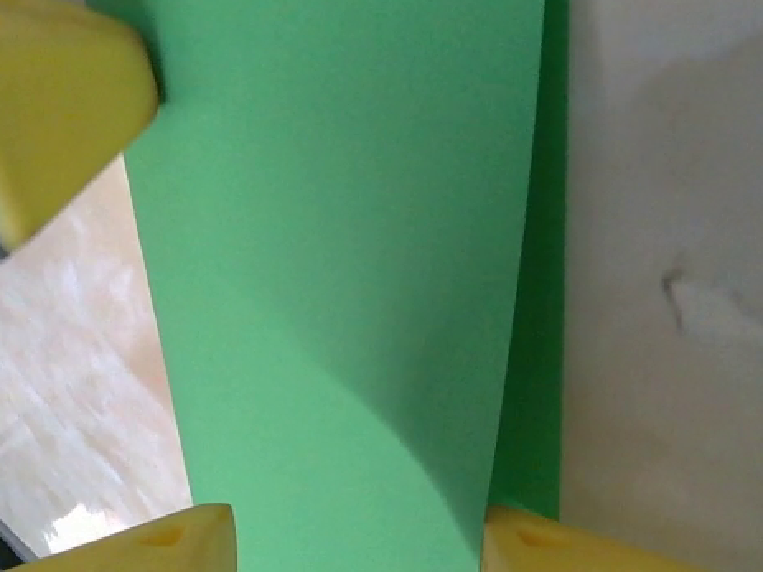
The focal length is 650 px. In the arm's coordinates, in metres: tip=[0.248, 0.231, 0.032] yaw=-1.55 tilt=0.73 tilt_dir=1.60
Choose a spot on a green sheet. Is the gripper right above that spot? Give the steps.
Green sheet: at (332, 168)
Spot straight below the gripper: (437, 461)
Gap right in the picture ≈ -0.023 m
Gap up in the picture ≈ 0.045 m
Picture right, in the arm's axes = (cos(yaw), sin(yaw)) = (cos(-1.55), sin(-1.55)) = (0.021, -1.000)
Picture up, in the arm's axes = (-sin(yaw), cos(yaw)) = (1.000, 0.021)
Move = gap right × picture right + gap up × picture up = -0.023 × (0.021, -1.000) + 0.045 × (1.000, 0.021) = (0.045, 0.024) m
New position = tip + move = (0.248, 0.231) + (0.045, 0.024) = (0.293, 0.255) m
Distance to move = √(0.045² + 0.024²) = 0.051 m
Lined up (within 0.02 m)? 0.051 ≥ 0.02, so no
